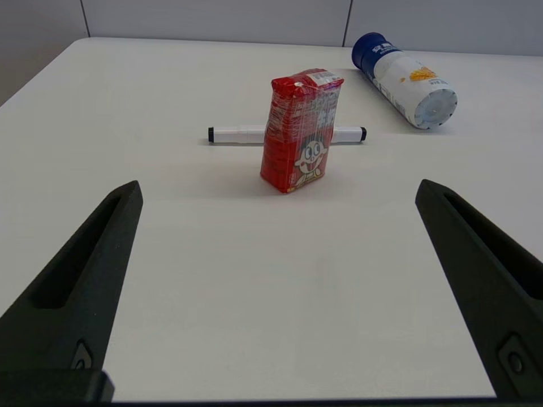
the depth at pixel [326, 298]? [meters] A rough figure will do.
0.22 m
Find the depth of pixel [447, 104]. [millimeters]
370 mm
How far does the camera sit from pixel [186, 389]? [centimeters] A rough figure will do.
17 cm
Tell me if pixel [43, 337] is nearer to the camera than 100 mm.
yes
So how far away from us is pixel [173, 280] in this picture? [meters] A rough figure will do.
0.22 m
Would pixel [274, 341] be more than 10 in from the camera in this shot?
no
